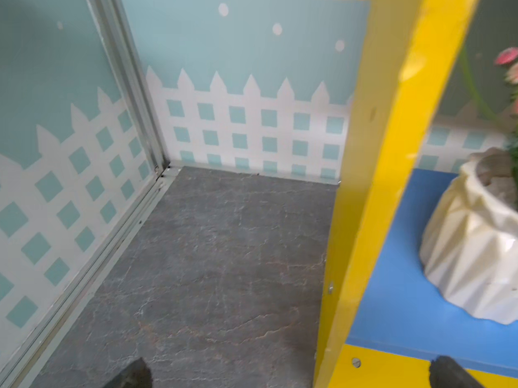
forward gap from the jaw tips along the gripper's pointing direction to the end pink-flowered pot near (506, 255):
7.3 cm
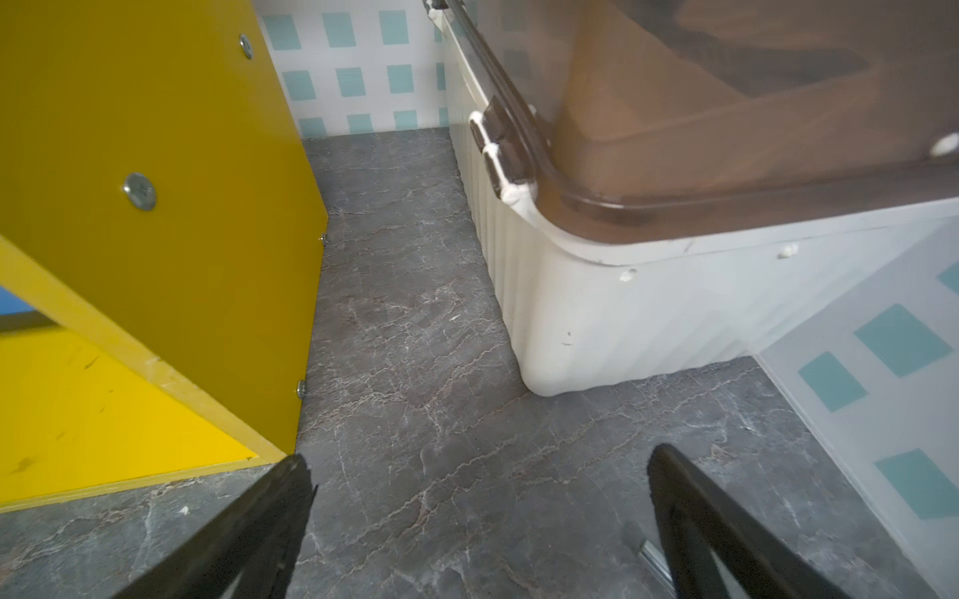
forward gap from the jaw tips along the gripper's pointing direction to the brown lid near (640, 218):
3.6 cm
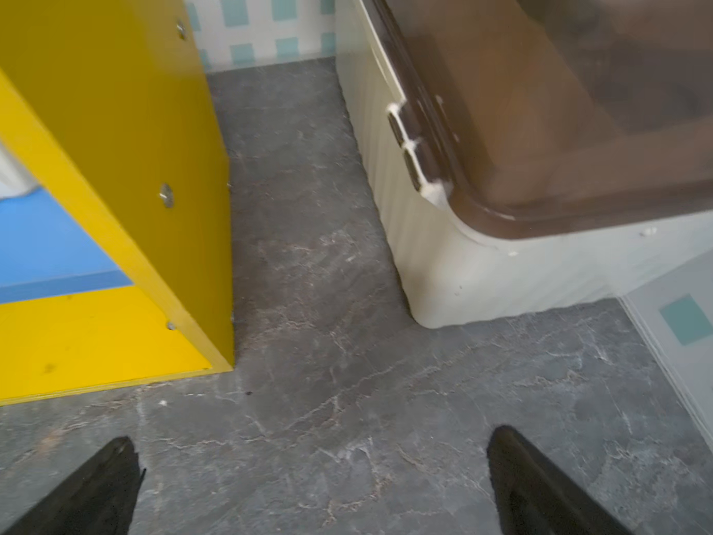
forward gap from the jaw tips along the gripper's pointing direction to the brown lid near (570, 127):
5.7 cm
